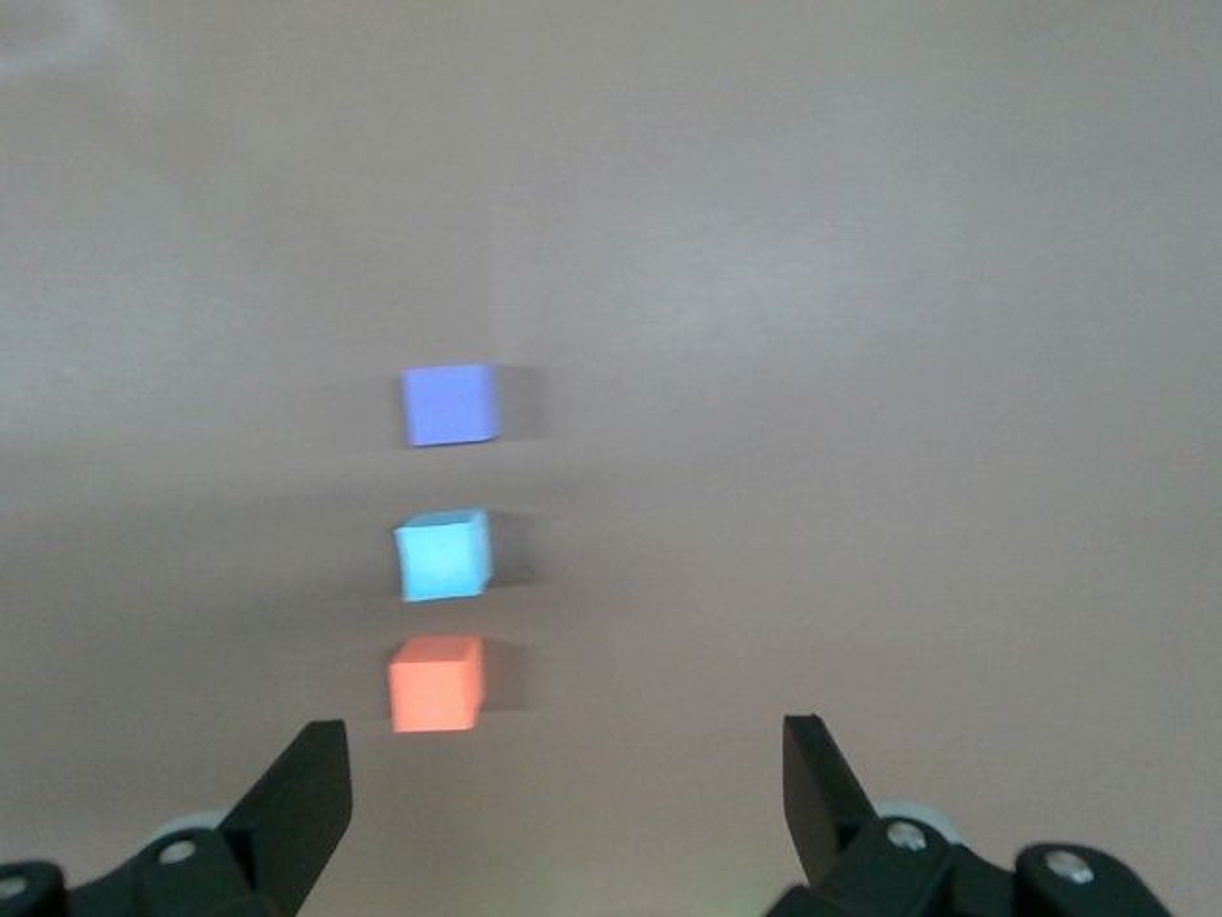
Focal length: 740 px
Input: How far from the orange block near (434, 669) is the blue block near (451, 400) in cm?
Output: About 22.3 cm.
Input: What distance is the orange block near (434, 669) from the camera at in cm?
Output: The depth is 61.0 cm.
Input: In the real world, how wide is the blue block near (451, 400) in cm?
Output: I'd say 7.0 cm.
